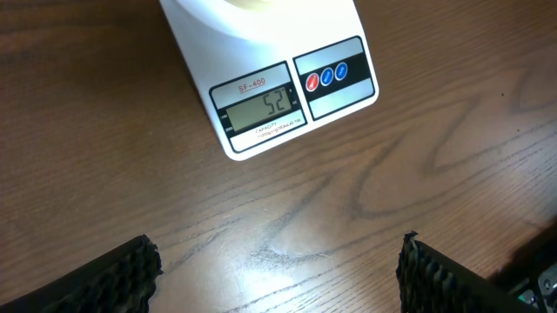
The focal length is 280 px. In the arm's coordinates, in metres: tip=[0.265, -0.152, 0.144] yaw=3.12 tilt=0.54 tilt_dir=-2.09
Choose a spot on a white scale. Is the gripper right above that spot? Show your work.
White scale: at (279, 60)
Going straight down, the gripper lands at: (230, 198)
Offset right in the picture ≈ 0.035 m
Offset up in the picture ≈ 0.114 m
Picture right, in the arm's axes = (cos(yaw), sin(yaw)) = (cos(3.12), sin(3.12)) = (-1.000, 0.022)
Picture up, in the arm's axes = (-sin(yaw), cos(yaw)) = (-0.022, -1.000)
Move = offset right × picture right + offset up × picture up = 0.035 × (-1.000, 0.022) + 0.114 × (-0.022, -1.000) = (-0.038, -0.113) m
Goal = tip + move = (0.265, -0.152) + (-0.038, -0.113) = (0.227, -0.265) m
Length of the move = √((-0.038)² + (-0.113)²) = 0.119 m
Lined up (within 0.02 m)? 0.119 ≥ 0.02, so no
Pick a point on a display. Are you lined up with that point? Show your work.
Display: at (270, 104)
Going straight down, the gripper lands at: (230, 198)
Offset right in the picture ≈ 0.028 m
Offset up in the picture ≈ 0.078 m
Picture right, in the arm's axes = (cos(yaw), sin(yaw)) = (cos(3.12), sin(3.12)) = (-1.000, 0.022)
Picture up, in the arm's axes = (-sin(yaw), cos(yaw)) = (-0.022, -1.000)
Move = offset right × picture right + offset up × picture up = 0.028 × (-1.000, 0.022) + 0.078 × (-0.022, -1.000) = (-0.030, -0.077) m
Goal = tip + move = (0.265, -0.152) + (-0.030, -0.077) = (0.235, -0.229) m
Length of the move = √((-0.030)² + (-0.077)²) = 0.083 m
Lined up (within 0.02 m)? 0.083 ≥ 0.02, so no
